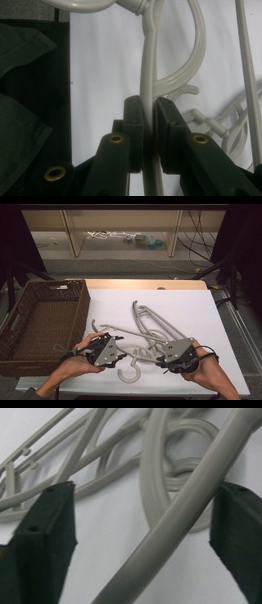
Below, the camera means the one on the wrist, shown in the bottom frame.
From the lens, the grey bar at (x=185, y=510) is about 4 in away.
The spot at pixel (x=175, y=455) lies at a distance from the grey bar at (x=185, y=510) of about 7 in.
Of the spot at pixel (x=51, y=542) and the spot at pixel (x=175, y=455), the one with the larger depth is the spot at pixel (x=175, y=455).
